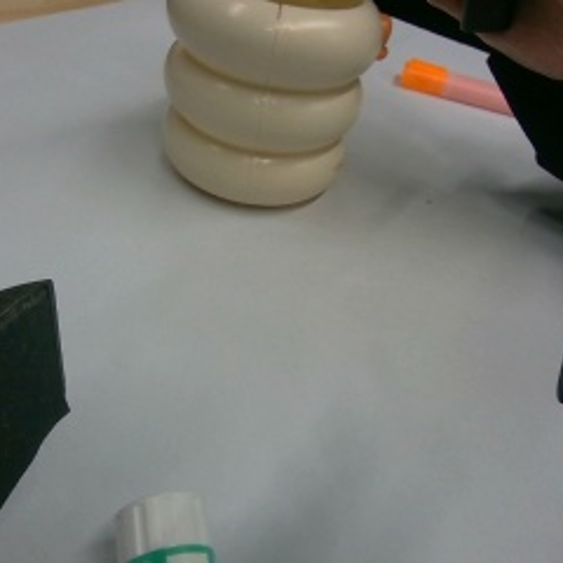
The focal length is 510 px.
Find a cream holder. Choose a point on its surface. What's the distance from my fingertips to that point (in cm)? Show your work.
Where the fingertips would meet: at (305, 315), depth ≈ 11.4 cm
Cream holder: at (268, 62), depth ≈ 21.4 cm
Forward = object depth − fingertip depth = 21.4 − 11.4 = 10.0 cm
Right of the fingertips ≈ -0.7 cm
Down from the fingertips ≈ -10.0 cm
Total distance = √(forward² + right² + down²) = √(10.0² + (-0.7)² + (-10.0)²) = 14.2 cm
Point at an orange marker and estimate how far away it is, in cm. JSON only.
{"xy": [425, 76], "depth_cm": 42.2}
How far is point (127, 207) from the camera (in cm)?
25.4
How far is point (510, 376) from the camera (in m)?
0.22
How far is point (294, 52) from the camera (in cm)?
21.1
